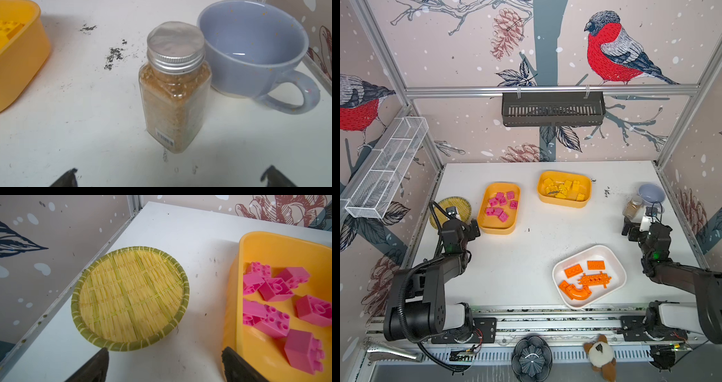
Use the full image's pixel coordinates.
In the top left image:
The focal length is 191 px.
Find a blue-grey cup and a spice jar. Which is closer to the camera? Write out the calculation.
Blue-grey cup: pixel (248, 44), depth ~ 27.1 cm
Spice jar: pixel (174, 94), depth ~ 13.6 cm
Comparison: 13.6 < 27.1
Answer: spice jar
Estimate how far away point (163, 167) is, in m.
0.186
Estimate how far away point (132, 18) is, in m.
0.366
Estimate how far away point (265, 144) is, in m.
0.202
